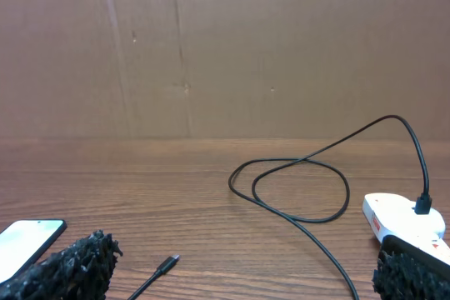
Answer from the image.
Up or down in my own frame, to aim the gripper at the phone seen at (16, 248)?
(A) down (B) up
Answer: (A)
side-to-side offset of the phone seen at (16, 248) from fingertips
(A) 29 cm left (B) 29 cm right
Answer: (A)
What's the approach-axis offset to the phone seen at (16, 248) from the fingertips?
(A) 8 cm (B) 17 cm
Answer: (B)
